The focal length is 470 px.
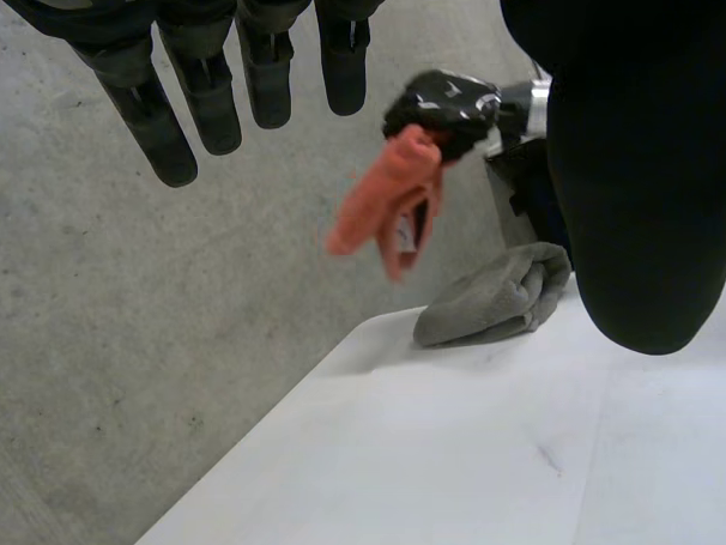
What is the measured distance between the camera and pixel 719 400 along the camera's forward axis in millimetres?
387

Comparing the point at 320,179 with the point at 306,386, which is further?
the point at 320,179

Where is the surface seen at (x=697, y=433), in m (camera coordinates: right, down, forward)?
(0.263, 0.127, 0.369)

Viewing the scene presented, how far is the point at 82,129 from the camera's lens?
674 mm

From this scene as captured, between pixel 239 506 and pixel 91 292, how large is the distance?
0.347 m

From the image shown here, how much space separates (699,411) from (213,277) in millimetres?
670

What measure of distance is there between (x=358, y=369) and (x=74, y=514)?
0.436 m

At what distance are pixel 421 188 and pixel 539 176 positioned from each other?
1415mm

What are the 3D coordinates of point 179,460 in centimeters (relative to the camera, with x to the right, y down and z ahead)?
(-26.8, 27.4, 67.4)

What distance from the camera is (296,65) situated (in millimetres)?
1064

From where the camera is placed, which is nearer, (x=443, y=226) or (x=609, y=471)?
(x=609, y=471)

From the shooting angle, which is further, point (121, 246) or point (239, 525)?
point (121, 246)

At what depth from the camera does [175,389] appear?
695 millimetres

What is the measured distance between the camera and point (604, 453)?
1.283 feet

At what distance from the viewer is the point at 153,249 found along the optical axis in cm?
71.7

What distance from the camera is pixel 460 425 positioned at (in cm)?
51.7

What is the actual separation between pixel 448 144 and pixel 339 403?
1.314ft

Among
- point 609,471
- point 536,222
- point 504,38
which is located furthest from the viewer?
point 504,38

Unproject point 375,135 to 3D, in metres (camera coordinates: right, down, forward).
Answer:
(0.033, -0.359, 1.242)

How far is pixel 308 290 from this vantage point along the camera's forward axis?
3.098 ft

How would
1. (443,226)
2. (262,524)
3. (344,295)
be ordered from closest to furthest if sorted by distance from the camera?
(262,524) < (344,295) < (443,226)

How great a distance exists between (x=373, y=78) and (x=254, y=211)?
62.7cm

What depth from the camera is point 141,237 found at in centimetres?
70.8
